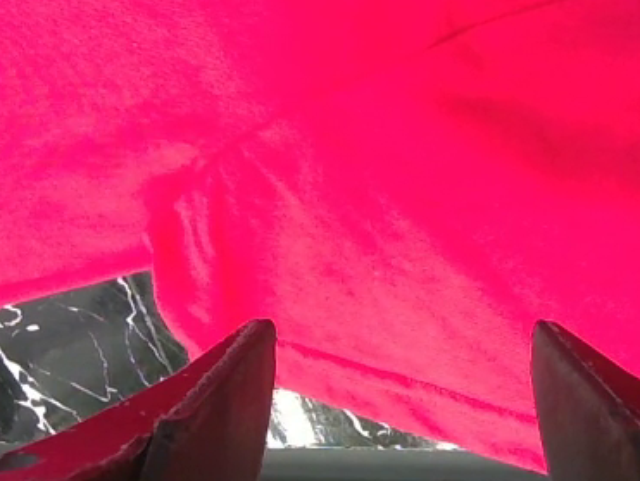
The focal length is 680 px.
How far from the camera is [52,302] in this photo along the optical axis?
28.2cm

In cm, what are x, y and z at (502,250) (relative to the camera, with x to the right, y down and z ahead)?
(5.5, 0.3, 19.7)

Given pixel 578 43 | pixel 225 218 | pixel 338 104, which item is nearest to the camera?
pixel 578 43

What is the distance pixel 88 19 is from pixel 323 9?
2.96 inches

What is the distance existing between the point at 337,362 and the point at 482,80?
0.113 metres

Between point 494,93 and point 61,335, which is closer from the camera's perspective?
point 494,93

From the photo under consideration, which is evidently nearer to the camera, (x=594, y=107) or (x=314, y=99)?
(x=594, y=107)

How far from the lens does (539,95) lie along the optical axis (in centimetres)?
17.2

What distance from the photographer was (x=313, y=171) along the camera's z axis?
20.7 cm

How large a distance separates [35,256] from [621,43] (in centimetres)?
21.9

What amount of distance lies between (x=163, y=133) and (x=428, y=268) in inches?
3.70

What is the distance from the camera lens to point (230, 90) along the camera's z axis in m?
0.205

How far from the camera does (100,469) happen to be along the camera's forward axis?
0.246ft

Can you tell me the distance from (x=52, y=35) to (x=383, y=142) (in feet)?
0.357

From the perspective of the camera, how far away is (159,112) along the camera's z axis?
0.717 feet

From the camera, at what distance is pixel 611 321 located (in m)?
0.195

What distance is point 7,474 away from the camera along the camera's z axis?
7.4 cm

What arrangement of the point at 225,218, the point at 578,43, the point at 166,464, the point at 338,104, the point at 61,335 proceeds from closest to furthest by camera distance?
the point at 166,464
the point at 578,43
the point at 338,104
the point at 225,218
the point at 61,335

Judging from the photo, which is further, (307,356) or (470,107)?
(307,356)

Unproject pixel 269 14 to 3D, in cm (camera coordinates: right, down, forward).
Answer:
(-1.3, -6.2, 19.0)

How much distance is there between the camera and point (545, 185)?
182 mm

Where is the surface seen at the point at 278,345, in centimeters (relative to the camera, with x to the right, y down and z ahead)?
(-1.4, 3.8, 24.5)

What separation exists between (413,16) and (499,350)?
108 millimetres
